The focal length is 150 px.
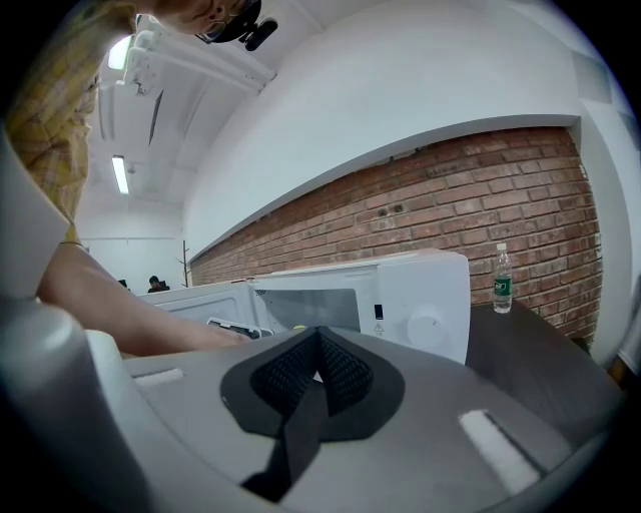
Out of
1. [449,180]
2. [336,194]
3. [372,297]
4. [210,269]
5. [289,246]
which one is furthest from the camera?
[210,269]

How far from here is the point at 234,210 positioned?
3.825 feet

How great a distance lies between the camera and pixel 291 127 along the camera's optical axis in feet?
2.47

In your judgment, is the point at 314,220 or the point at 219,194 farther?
the point at 219,194

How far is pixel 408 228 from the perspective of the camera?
580mm

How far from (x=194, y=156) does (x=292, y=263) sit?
2814 mm

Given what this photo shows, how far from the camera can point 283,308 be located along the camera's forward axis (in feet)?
1.54

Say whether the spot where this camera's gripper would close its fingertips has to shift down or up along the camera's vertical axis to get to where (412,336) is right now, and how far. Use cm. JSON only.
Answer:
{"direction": "down", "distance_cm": 3.3}

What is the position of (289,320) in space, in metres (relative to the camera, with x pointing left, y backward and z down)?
(0.106, -0.480, 0.223)

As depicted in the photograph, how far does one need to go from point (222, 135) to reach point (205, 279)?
2.26m

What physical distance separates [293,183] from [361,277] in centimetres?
71.6

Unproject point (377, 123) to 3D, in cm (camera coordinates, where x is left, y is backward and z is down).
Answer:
(-22.9, -48.8, -53.7)

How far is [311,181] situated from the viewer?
0.72 metres

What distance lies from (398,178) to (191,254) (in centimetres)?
330.6

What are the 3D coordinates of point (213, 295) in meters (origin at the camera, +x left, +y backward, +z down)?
(0.247, -0.299, 0.094)

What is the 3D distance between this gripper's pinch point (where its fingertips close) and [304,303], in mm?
464

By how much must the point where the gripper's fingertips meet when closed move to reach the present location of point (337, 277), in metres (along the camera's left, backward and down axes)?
(-0.031, -0.122, -0.018)

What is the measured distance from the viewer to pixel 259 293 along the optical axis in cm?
38.5

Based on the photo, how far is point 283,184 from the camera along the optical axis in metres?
0.80

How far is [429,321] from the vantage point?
0.410 feet

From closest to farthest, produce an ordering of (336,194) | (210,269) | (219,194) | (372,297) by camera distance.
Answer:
(372,297)
(336,194)
(219,194)
(210,269)

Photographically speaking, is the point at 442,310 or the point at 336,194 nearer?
the point at 442,310

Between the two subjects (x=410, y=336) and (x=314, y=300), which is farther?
(x=314, y=300)

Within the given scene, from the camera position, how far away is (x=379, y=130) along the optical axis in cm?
48.9

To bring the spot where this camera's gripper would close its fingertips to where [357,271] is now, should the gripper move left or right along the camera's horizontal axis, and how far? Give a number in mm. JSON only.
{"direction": "right", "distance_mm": 57}

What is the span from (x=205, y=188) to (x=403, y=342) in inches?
100.40

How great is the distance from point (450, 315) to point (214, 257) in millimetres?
2391
